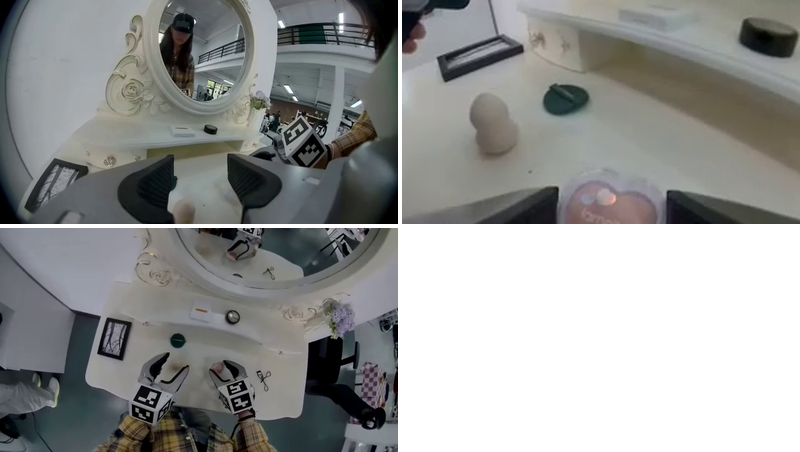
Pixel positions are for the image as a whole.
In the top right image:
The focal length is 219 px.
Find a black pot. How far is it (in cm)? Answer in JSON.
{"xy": [769, 37], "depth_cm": 15.0}
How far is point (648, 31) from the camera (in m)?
0.202
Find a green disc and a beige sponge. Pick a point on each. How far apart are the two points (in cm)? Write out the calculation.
Green disc: at (566, 99), depth ≈ 25.2 cm
Beige sponge: at (488, 123), depth ≈ 17.5 cm
Offset across the image ≈ 5.6 cm
Depth offset = 25.2 − 17.5 = 7.7 cm
Distance = √(offset across the image² + depth offset²) = √(5.6² + 7.7²) = 9.5 cm
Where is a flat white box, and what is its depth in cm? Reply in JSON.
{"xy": [656, 15], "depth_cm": 20.4}
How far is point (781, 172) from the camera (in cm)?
16.3
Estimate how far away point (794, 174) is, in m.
0.158
